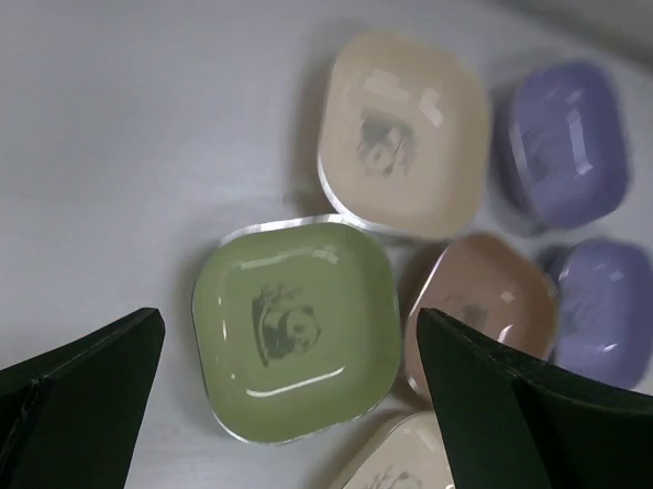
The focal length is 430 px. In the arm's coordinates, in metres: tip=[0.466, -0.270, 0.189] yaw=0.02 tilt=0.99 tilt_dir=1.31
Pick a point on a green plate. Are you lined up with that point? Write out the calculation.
Green plate: at (297, 330)
Spot straight below the gripper: (205, 303)
Error right in the image ≈ 0.068 m
Error up in the image ≈ -0.021 m
Image right, in the arm's axes = (cos(yaw), sin(yaw)) = (cos(0.02), sin(0.02)) = (1.000, 0.020)
Image up, in the arm's axes = (-sin(yaw), cos(yaw)) = (-0.020, 1.000)
Move = error right × image right + error up × image up = 0.068 × (1.000, 0.020) + (-0.021) × (-0.020, 1.000) = (0.068, -0.020) m
Goal = tip + move = (0.466, -0.270) + (0.068, -0.020) = (0.534, -0.290) m
Length of the move = √(0.068² + (-0.020)²) = 0.071 m
Lined up (within 0.02 m)? 0.071 ≥ 0.02, so no
